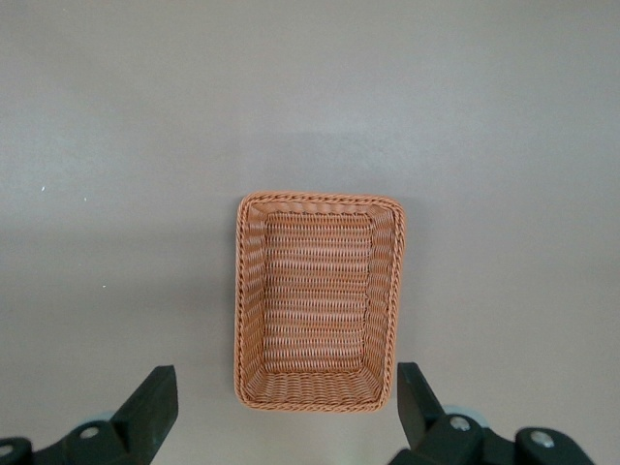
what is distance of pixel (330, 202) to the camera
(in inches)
around 21.8 inches
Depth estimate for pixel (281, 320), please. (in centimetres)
around 61.4 centimetres
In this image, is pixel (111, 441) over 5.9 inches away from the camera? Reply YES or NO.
NO
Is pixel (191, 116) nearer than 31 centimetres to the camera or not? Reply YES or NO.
NO
